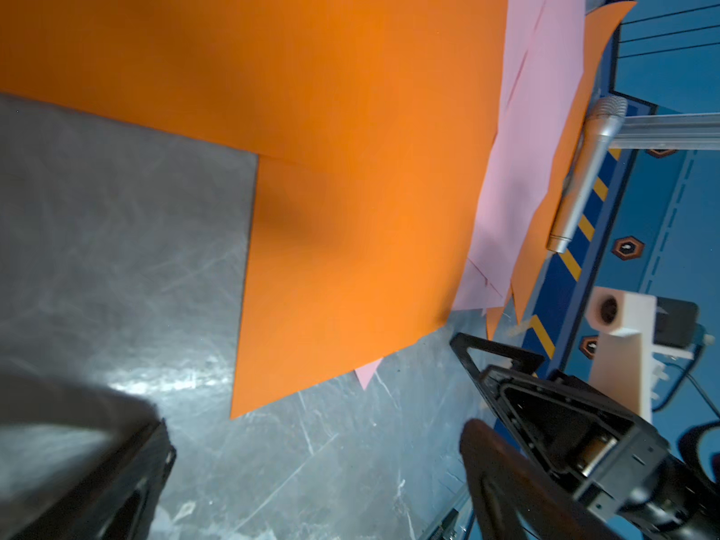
For the fingertips to be even with the pink paper at [364, 372], the arm must advance 72 mm.
The lateral shift required before the jaws line up with the pink paper at [364, 372] is 28 mm right.
